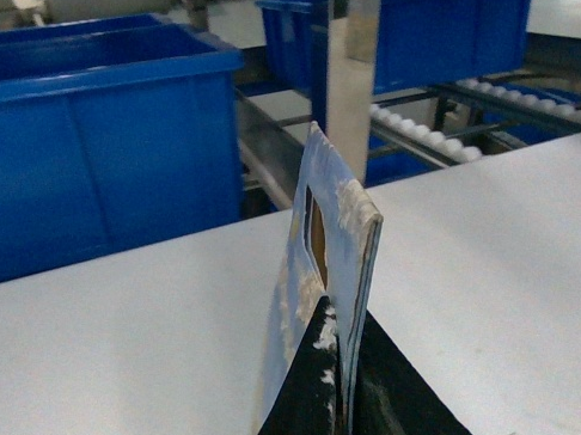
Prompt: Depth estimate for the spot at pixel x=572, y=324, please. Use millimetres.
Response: I'd say 325 millimetres.

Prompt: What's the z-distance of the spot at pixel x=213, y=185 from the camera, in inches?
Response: Estimated at 18.4 inches.

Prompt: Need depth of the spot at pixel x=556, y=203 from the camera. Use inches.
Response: 16.7 inches from the camera.

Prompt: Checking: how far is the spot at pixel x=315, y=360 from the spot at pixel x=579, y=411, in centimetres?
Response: Estimated: 27.0 centimetres.

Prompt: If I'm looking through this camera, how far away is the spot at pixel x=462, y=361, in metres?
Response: Approximately 0.304 metres.

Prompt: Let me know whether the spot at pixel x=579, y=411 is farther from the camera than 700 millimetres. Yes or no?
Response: No

